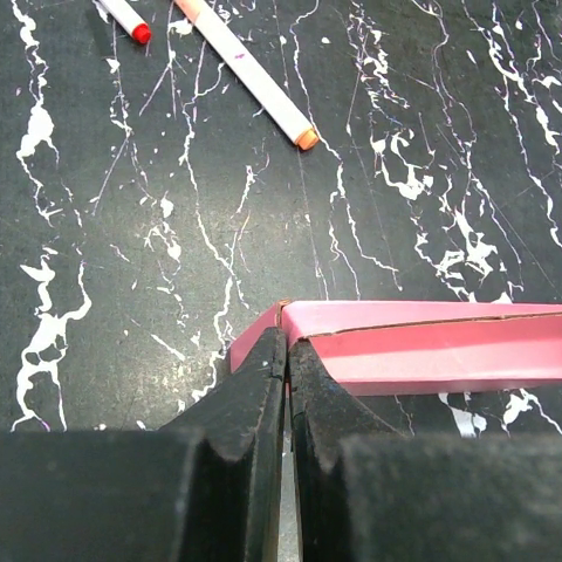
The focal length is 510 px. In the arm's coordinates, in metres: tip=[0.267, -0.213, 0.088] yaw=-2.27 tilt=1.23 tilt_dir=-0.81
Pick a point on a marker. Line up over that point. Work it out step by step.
Marker: pixel (294, 123)
Spot straight below the gripper: (236, 384)
Error right in the image ≈ 0.023 m
Error up in the image ≈ 0.133 m
Image right, in the arm's axes = (cos(yaw), sin(yaw)) = (cos(-2.27), sin(-2.27)) = (-0.644, -0.765)
Image up, in the arm's axes = (-sin(yaw), cos(yaw)) = (0.765, -0.644)
Move = error right × image right + error up × image up = 0.023 × (-0.644, -0.765) + 0.133 × (0.765, -0.644) = (0.087, -0.103) m
Goal = tip + move = (0.267, -0.213) + (0.087, -0.103) = (0.354, -0.316) m
Length of the move = √(0.087² + (-0.103)²) = 0.135 m
Lined up to begin with (within 0.02 m)? 0.135 ≥ 0.02, so no
